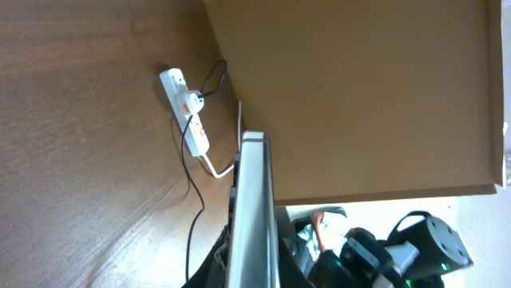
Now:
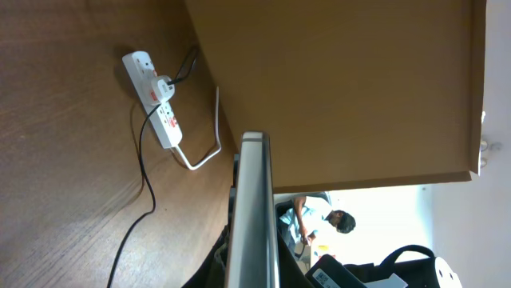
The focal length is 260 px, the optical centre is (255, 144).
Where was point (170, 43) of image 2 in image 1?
[199, 61]
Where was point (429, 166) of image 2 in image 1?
[451, 178]
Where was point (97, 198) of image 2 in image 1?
[137, 196]
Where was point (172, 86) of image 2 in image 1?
[202, 99]
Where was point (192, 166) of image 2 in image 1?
[217, 174]
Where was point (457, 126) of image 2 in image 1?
[477, 137]
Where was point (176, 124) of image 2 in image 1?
[203, 134]
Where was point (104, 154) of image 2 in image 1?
[144, 158]
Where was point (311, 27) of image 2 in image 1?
[329, 44]
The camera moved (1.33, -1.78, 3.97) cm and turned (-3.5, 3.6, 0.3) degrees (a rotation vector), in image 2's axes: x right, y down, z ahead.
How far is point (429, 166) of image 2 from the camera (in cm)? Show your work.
Match in image 1: (451, 178)
Lens distortion: small
Without the rotation = (451, 178) rotated by (3.5, -3.6, -0.3) degrees = (426, 160)
Disparity in y = 160 − 166 = -6 px, too small to triangulate
Depth ≈ 86.3 cm
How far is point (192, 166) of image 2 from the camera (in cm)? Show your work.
Match in image 1: (217, 174)
Lens distortion: small
Without the rotation = (217, 174) rotated by (3.5, -3.6, -0.3) degrees = (200, 158)
Disparity in x = 200 − 192 = 8 px, too small to triangulate
Depth ≈ 66.5 cm
